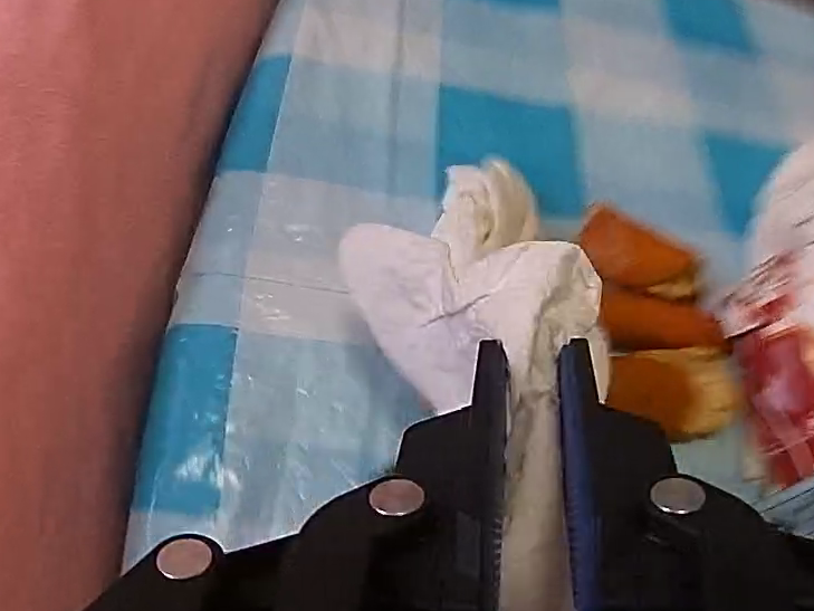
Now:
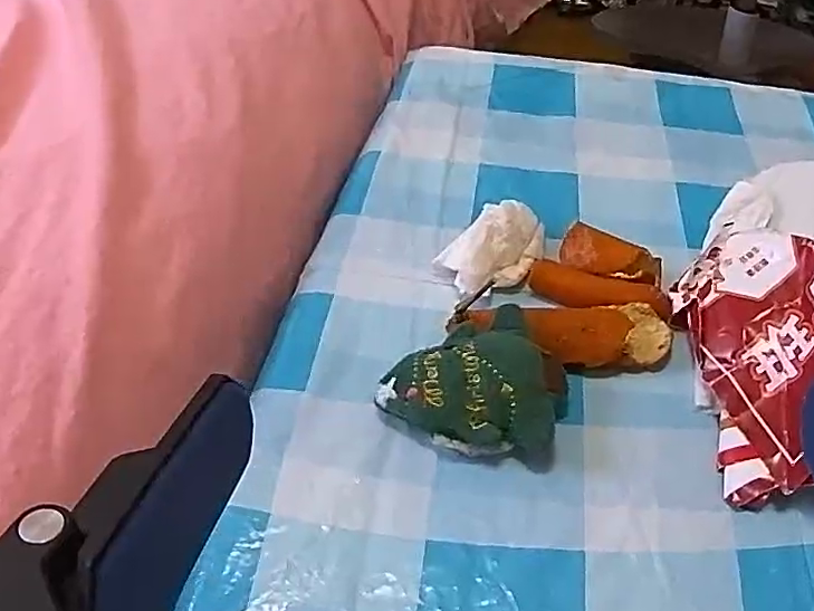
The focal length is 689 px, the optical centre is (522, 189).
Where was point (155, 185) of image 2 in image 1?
out of view
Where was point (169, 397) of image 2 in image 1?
[15, 562]
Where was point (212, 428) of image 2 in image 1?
on the gripper
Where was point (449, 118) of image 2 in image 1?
[390, 4]
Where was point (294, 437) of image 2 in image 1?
hidden
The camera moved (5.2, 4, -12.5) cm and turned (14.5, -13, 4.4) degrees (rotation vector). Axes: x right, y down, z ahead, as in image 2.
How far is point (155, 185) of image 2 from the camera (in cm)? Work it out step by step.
Same point in image 1: out of view, so can't triangulate
Estimated depth ≈ 28.4 cm
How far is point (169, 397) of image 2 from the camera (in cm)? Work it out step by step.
Same point in image 1: (15, 562)
Lens distortion: too large to triangulate
Estimated depth ≈ 22.9 cm
